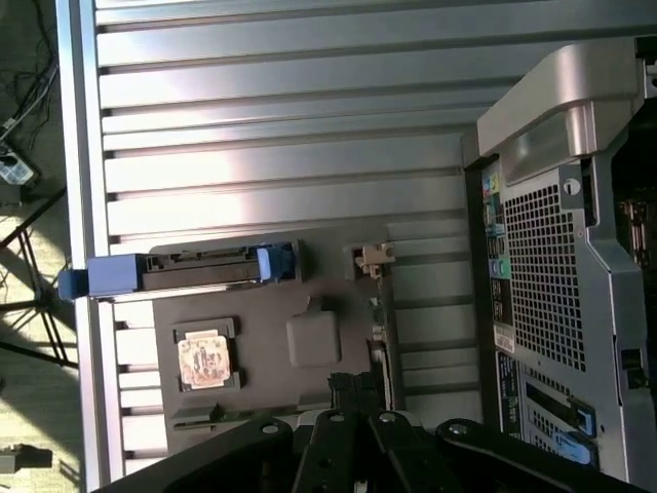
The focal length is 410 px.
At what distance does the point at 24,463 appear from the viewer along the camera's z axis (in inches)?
46.51

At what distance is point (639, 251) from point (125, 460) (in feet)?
1.631

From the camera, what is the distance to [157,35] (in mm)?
376

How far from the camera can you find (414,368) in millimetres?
369

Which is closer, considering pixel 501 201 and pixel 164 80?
pixel 501 201

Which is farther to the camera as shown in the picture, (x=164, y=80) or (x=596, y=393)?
(x=164, y=80)

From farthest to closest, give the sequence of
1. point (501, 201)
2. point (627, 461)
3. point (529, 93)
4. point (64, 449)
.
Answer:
point (64, 449), point (501, 201), point (529, 93), point (627, 461)

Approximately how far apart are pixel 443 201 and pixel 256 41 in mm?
230

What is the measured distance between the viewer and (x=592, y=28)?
0.367 metres

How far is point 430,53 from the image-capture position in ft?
1.220

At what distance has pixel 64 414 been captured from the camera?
3.933 ft

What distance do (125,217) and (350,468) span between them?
1.172 feet

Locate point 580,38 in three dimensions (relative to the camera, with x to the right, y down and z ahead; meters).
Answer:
(0.232, -0.195, 0.366)

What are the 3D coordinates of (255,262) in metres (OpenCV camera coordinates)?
(-0.039, 0.006, 0.217)

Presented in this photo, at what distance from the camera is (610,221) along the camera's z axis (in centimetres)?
21.8

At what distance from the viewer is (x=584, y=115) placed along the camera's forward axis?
0.691 ft

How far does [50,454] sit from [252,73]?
4.471 feet

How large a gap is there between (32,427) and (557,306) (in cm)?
149.1

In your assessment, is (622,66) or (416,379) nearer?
(622,66)

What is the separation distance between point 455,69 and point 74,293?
35.4 cm

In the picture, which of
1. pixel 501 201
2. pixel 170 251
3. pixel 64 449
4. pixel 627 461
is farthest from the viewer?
pixel 64 449

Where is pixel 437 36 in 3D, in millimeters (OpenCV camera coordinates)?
(102, -199, 372)

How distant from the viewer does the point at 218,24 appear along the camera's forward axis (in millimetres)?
376
